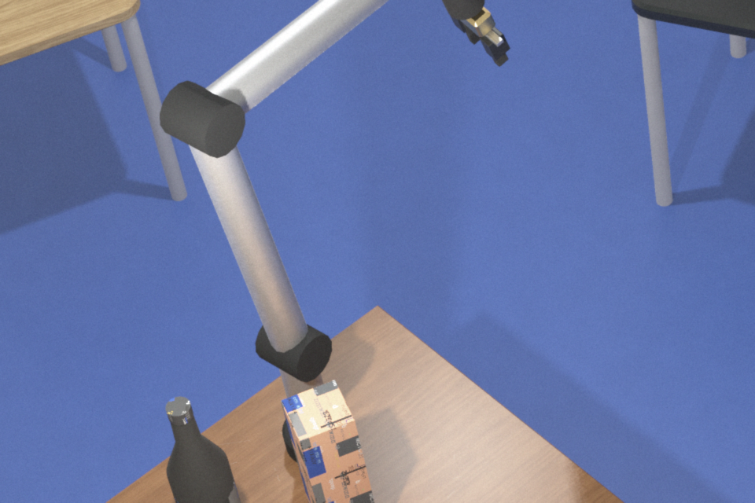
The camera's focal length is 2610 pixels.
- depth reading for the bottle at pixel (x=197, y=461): 310cm
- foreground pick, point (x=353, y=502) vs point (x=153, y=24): Point (x=353, y=502)
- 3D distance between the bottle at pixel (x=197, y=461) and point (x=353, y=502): 22cm
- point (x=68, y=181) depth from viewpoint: 468cm
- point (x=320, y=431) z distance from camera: 310cm
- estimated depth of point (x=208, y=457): 311cm
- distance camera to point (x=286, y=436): 335cm
